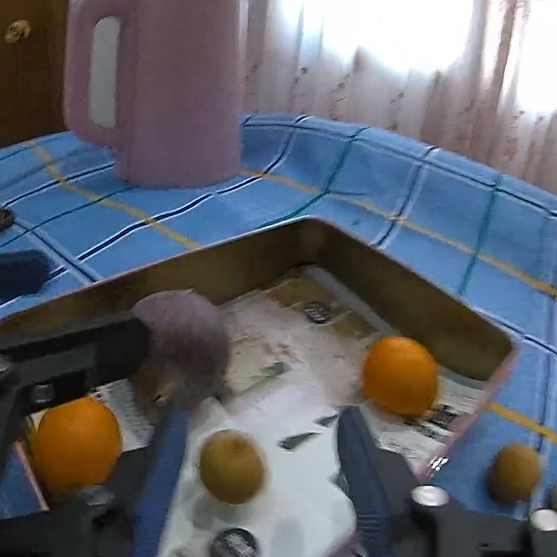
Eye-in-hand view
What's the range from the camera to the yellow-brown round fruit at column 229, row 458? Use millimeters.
140
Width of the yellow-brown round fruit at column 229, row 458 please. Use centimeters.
2.4
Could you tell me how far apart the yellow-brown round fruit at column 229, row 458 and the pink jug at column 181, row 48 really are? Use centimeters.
34.5
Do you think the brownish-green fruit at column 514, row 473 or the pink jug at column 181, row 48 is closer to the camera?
brownish-green fruit
